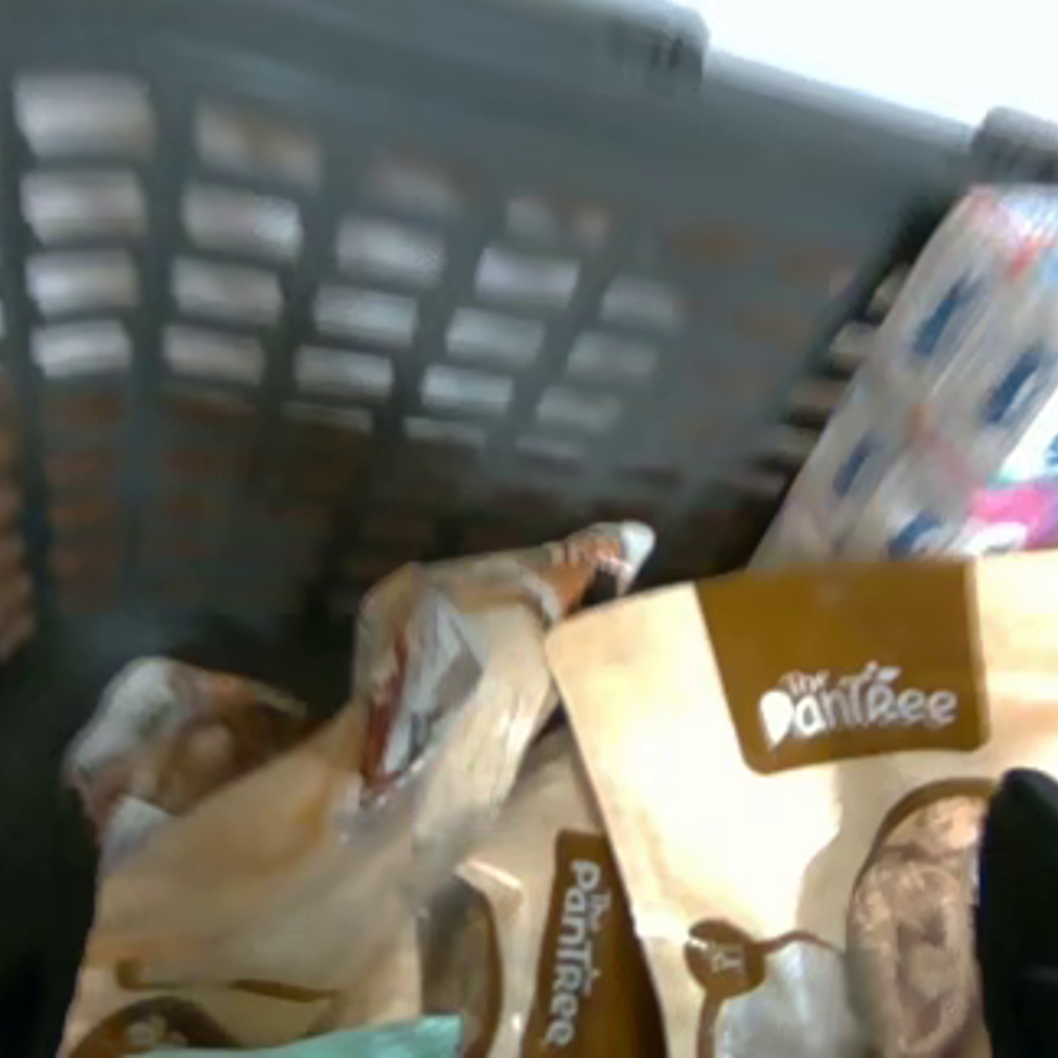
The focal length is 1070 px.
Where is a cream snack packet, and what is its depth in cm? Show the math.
Position in the image: (262, 896)
Endpoints: (170, 1002), (613, 526)
Size in pixels = sqrt((613 - 170)**2 + (1002 - 526)**2) = 650 px
Actual size ~ 17.2 cm
Distance from the camera = focal length * actual size / size in pixels = 1070 * 17.2 / 650 = 28.3 cm
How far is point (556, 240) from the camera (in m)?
0.263
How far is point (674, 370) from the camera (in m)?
0.306
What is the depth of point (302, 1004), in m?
0.270
